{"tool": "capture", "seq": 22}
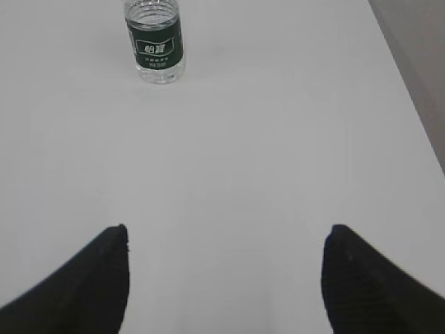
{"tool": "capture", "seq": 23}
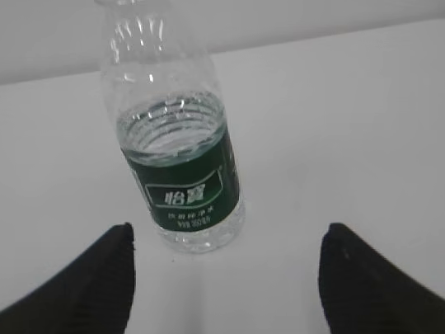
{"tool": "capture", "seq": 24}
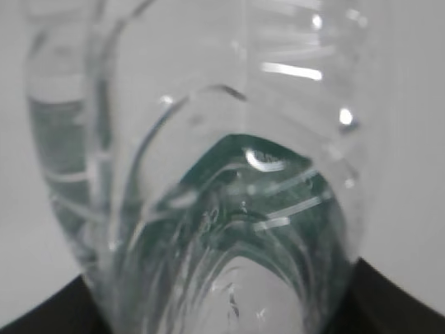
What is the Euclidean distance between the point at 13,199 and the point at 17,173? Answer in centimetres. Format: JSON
{"estimate_cm": 2.0}

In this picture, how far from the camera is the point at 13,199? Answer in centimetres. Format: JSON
{"estimate_cm": 31.1}

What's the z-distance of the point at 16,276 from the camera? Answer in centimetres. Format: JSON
{"estimate_cm": 33.3}

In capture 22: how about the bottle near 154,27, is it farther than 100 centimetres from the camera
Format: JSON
{"estimate": false}

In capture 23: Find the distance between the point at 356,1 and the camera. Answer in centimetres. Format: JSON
{"estimate_cm": 46.2}

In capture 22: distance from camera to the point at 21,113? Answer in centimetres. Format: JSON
{"estimate_cm": 45.8}

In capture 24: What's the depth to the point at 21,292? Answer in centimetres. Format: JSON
{"estimate_cm": 34.4}

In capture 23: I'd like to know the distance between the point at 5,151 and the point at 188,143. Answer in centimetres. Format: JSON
{"estimate_cm": 25.3}

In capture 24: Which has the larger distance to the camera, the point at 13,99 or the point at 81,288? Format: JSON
{"estimate": "point at 13,99"}

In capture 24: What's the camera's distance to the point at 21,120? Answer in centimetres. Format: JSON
{"estimate_cm": 30.0}

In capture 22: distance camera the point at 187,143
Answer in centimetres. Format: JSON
{"estimate_cm": 43.9}

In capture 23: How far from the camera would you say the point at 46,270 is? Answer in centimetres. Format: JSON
{"estimate_cm": 26.1}

